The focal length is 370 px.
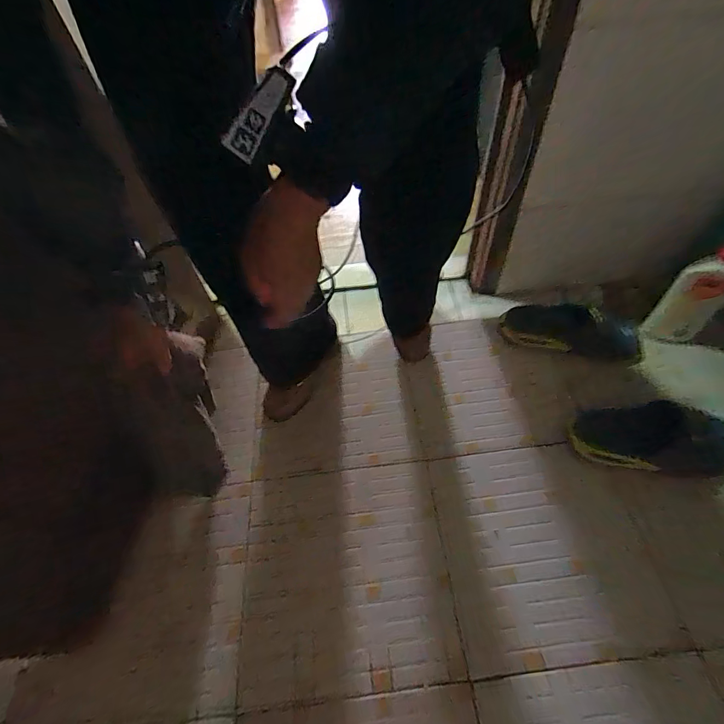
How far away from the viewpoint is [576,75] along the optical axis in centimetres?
61.6

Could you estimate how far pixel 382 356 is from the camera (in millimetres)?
743

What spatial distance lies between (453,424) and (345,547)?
26.6cm

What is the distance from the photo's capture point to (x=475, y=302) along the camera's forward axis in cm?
79.9

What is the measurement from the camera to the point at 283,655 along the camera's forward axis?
0.48 m

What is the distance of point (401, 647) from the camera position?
0.47 metres

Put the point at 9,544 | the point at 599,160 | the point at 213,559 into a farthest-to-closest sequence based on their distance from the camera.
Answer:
1. the point at 599,160
2. the point at 213,559
3. the point at 9,544

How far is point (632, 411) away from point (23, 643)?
93.1cm

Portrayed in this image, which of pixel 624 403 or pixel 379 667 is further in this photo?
pixel 624 403

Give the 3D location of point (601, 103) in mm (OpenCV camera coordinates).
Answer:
(396, -424, 623)

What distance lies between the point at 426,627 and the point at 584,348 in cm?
57.2

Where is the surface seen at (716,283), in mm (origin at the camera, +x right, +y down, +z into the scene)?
(571, -124, 589)

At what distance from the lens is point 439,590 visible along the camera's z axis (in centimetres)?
50.4

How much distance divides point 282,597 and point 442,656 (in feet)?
0.75

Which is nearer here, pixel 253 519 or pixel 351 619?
pixel 351 619

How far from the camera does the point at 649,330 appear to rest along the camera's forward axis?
70.4 centimetres

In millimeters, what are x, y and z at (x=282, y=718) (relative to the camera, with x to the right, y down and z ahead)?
(-97, 437, 444)

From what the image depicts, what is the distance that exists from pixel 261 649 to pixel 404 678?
189 mm

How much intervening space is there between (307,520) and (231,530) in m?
0.12

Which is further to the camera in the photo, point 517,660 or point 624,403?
point 624,403

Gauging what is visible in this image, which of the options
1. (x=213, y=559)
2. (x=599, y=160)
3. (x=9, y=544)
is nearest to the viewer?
(x=9, y=544)

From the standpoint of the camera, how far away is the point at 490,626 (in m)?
0.48

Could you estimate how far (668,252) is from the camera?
63.5 centimetres
